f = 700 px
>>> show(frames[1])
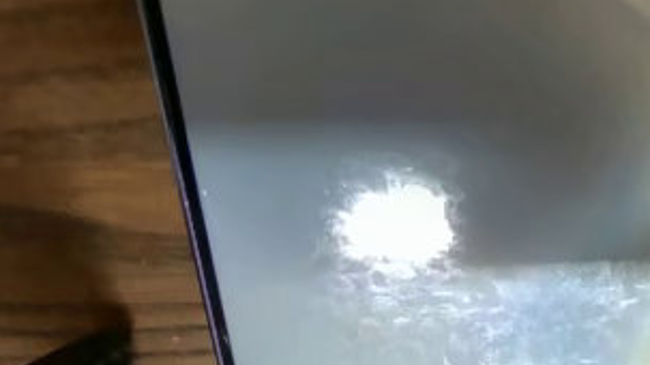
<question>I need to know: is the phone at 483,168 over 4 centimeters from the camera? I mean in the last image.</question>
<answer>yes</answer>
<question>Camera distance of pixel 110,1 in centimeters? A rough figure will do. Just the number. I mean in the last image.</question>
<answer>8</answer>
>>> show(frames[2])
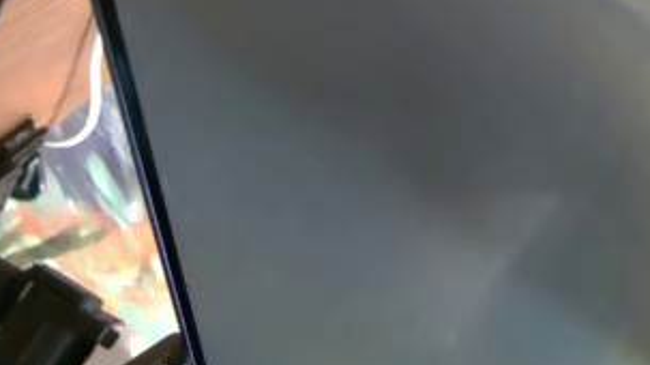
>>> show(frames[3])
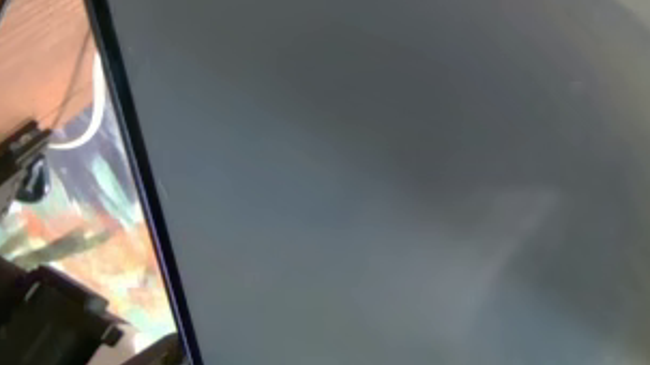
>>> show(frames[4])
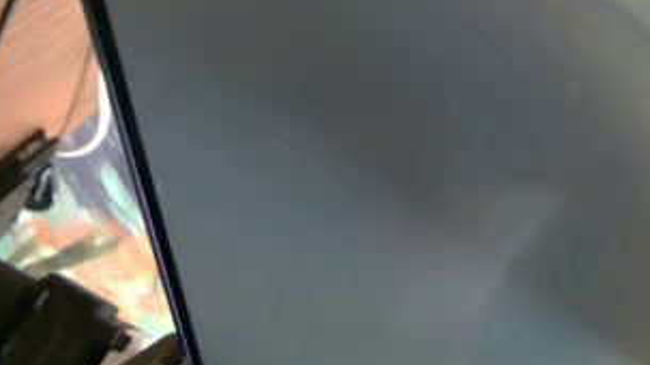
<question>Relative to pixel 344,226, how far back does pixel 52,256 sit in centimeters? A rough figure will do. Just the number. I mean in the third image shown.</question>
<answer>135</answer>
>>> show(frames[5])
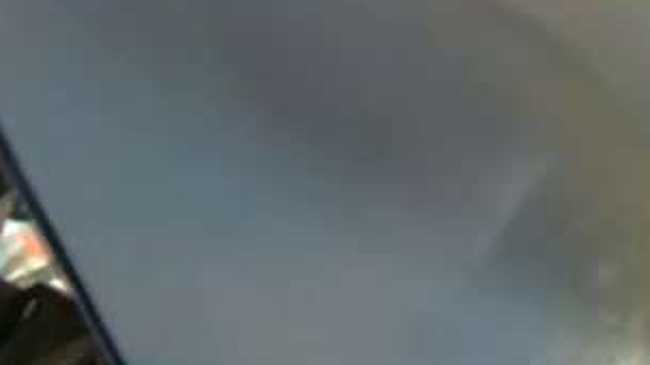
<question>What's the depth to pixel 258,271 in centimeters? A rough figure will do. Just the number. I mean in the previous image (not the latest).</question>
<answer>9</answer>
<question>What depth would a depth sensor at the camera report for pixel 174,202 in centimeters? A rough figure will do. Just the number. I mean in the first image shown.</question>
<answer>9</answer>
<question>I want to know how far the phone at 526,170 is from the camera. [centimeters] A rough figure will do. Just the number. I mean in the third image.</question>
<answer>7</answer>
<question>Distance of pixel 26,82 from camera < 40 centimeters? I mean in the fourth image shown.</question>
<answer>no</answer>
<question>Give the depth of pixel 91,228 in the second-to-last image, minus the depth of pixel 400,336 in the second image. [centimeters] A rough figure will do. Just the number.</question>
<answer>127</answer>
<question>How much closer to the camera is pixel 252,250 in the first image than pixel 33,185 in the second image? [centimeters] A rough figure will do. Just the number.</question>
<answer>63</answer>
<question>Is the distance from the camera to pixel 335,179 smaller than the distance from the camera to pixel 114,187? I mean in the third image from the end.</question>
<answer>yes</answer>
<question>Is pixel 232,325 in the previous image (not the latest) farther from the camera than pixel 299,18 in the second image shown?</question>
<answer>yes</answer>
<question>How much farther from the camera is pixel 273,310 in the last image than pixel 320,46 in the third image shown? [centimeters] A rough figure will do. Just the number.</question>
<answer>2</answer>
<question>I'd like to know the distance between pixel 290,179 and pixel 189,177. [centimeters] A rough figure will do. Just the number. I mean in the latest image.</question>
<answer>1</answer>
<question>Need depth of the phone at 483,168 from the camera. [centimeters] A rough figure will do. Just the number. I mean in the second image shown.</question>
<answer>7</answer>
